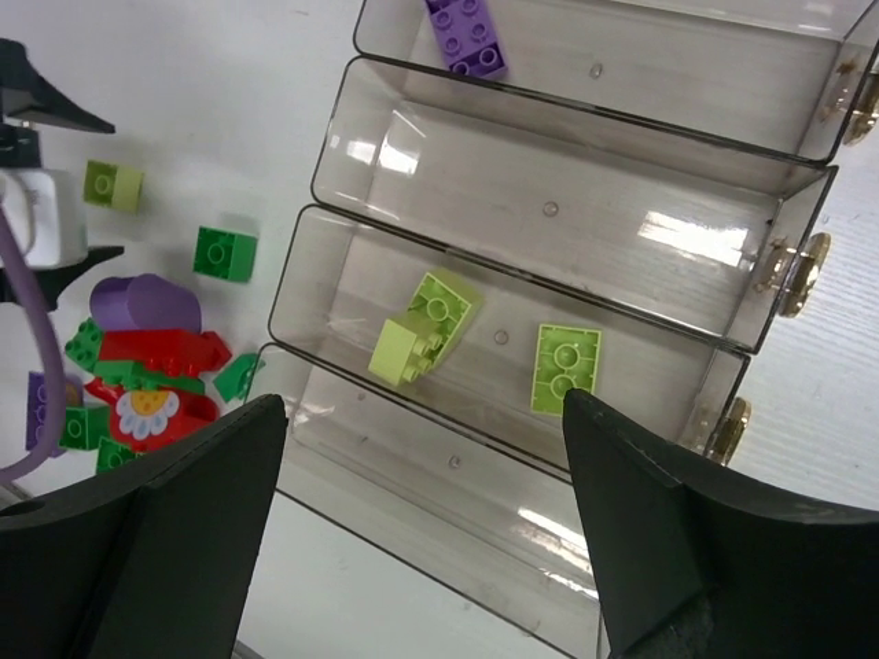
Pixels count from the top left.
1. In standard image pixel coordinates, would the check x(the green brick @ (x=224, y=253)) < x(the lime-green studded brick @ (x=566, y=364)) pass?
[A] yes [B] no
A
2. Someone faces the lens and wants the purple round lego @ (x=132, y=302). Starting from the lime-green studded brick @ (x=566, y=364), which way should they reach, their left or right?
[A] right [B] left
A
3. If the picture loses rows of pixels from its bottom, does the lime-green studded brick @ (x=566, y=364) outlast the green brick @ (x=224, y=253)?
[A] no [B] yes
A
